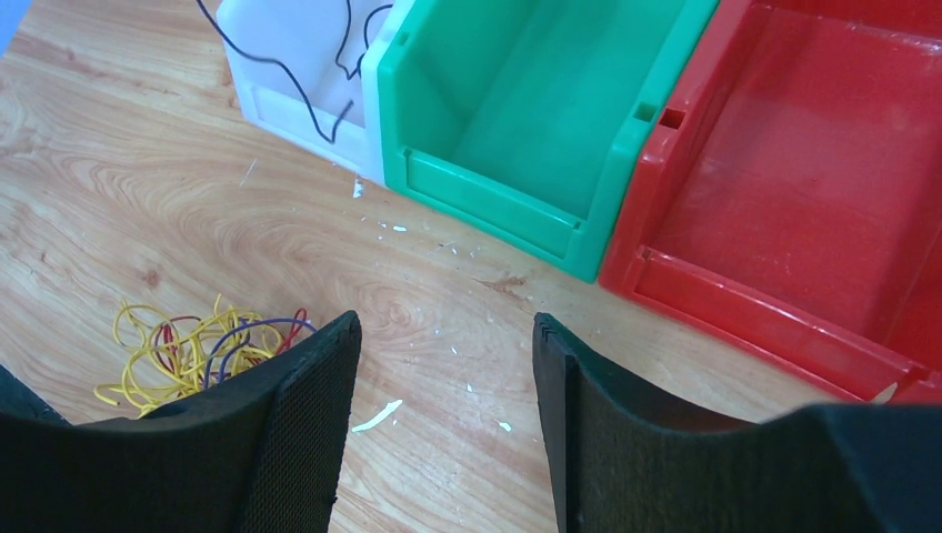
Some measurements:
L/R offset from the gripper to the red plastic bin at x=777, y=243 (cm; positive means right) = +14.5
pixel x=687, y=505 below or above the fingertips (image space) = below
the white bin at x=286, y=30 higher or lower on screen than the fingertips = higher
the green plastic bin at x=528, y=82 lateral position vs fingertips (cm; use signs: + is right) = +4.1
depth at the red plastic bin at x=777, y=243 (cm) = 21.3
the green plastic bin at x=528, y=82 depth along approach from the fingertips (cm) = 17.5
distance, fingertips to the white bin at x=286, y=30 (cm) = 23.7
